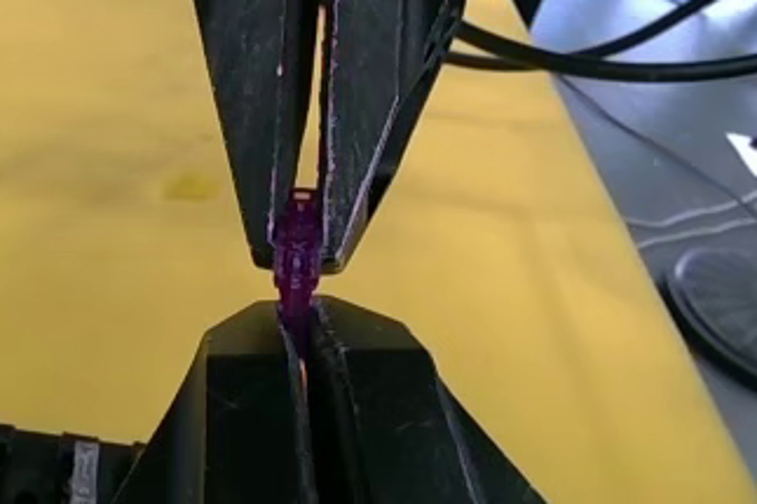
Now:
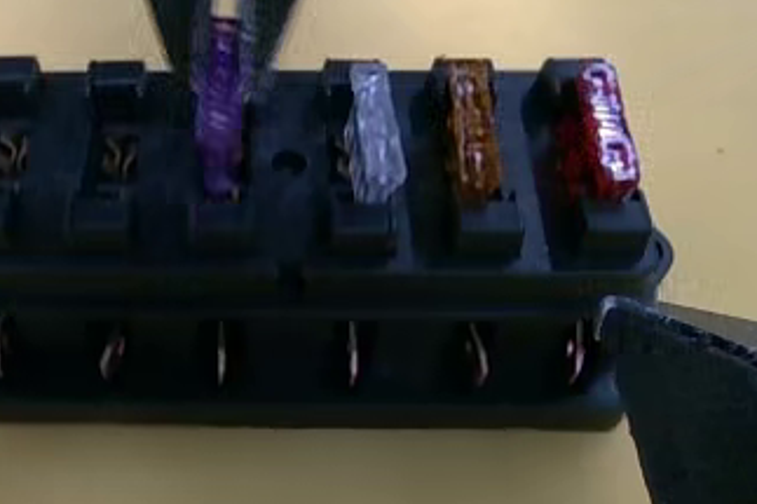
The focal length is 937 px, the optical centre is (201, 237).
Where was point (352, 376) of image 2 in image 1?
out of view
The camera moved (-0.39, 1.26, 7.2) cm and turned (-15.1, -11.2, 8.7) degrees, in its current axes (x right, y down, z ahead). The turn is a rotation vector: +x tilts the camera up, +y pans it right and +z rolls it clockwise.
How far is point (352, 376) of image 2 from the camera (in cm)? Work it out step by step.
In image 1: out of view, so can't triangulate
Depth ≈ 12.7 cm
